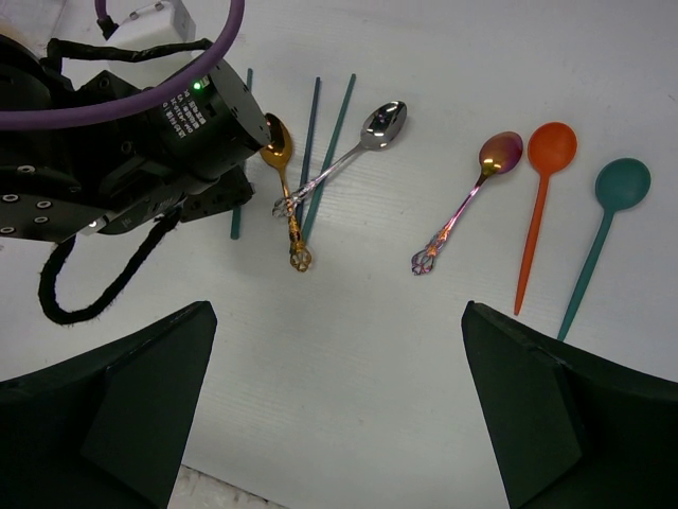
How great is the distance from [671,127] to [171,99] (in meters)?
0.418

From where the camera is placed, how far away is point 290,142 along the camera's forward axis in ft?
1.379

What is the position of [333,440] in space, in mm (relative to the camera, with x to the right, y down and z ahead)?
(-2, 167, 371)

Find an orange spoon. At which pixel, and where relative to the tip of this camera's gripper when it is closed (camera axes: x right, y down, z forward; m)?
(551, 143), offset (0.193, -0.118, 0.221)

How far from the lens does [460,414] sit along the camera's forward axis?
358 mm

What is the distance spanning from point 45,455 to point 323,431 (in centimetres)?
33.5

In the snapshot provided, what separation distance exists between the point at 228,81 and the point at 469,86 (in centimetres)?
27.8

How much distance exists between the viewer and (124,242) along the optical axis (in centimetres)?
43.7

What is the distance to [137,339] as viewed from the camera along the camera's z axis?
0.341 feet

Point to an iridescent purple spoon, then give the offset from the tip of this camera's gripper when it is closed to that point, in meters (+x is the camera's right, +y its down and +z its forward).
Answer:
(498, 154), offset (0.147, -0.110, 0.226)

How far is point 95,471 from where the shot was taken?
0.260 feet

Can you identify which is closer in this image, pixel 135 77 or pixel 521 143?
pixel 135 77

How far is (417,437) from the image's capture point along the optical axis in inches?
14.19

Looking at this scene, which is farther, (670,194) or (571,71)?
(571,71)

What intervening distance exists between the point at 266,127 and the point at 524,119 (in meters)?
0.271

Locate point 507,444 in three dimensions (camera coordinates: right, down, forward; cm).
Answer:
(4.5, 5.0, 10.9)

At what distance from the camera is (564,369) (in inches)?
3.26

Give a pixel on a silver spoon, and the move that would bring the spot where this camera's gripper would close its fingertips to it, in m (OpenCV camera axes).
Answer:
(381,125), offset (0.044, -0.141, 0.245)

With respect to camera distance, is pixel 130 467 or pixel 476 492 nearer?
pixel 130 467

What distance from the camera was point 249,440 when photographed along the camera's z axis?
1.255ft

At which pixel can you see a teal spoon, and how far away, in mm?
(621,182), 356 mm
